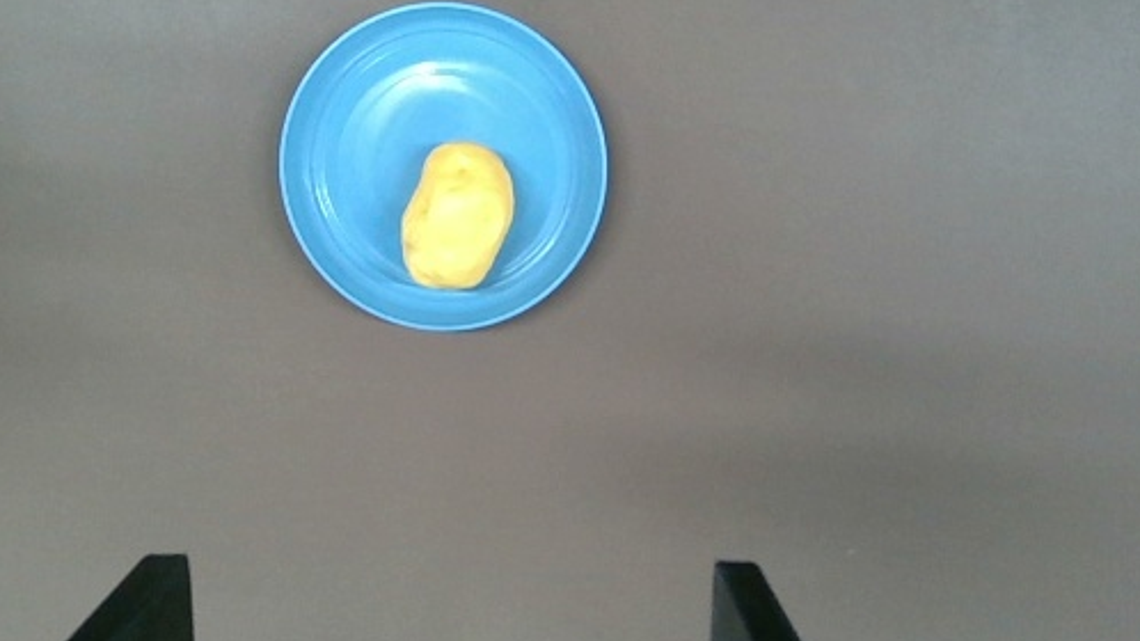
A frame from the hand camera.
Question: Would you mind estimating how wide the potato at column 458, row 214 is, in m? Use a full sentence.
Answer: For the potato at column 458, row 214, the width is 0.060 metres.

